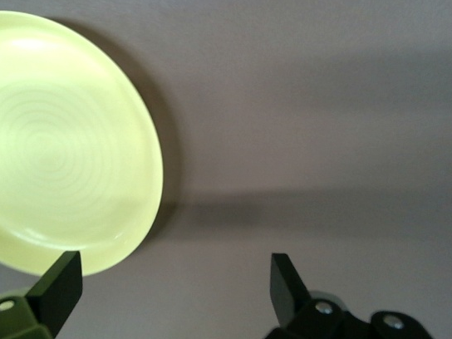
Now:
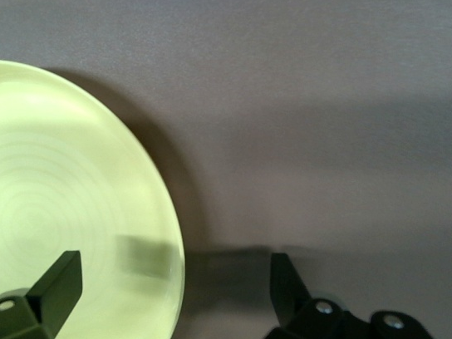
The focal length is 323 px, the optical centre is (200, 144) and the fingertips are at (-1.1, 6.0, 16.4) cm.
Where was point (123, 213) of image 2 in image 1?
[119, 154]
